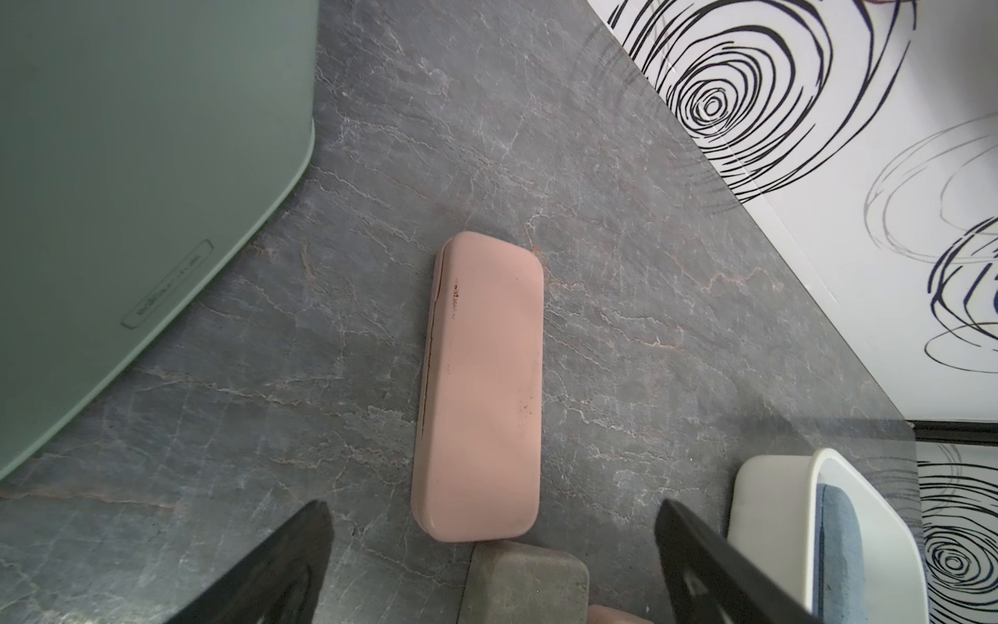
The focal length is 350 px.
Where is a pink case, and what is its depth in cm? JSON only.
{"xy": [476, 462], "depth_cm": 19.0}
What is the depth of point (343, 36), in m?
0.229
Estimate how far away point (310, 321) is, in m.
0.189
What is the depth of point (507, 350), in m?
0.212
